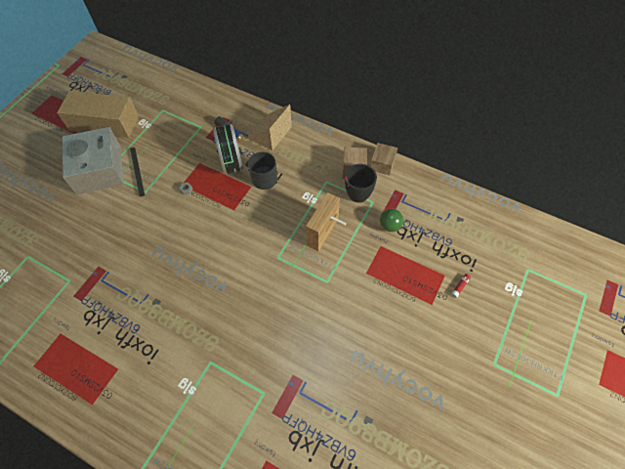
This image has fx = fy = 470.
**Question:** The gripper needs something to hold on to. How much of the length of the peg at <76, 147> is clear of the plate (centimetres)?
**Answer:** 0.8 centimetres

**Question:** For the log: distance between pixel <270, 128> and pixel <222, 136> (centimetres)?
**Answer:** 9.0 centimetres

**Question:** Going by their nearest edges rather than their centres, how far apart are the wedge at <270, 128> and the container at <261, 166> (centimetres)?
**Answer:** 4.2 centimetres

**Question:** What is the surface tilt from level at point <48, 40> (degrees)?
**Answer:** 90°

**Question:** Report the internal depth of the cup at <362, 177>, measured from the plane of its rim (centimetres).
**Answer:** 5.1 centimetres

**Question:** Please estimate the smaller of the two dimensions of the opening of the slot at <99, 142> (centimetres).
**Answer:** 1.2 centimetres

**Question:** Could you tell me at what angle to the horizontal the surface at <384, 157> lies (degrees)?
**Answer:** 1°

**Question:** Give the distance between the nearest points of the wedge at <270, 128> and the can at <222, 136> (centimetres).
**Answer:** 3.3 centimetres

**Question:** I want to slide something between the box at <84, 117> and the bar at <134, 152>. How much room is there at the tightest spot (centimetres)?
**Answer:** 3.1 centimetres

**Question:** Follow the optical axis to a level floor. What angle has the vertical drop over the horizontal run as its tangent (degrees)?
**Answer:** 61°

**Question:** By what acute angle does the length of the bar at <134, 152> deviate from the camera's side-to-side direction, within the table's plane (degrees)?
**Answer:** 71°

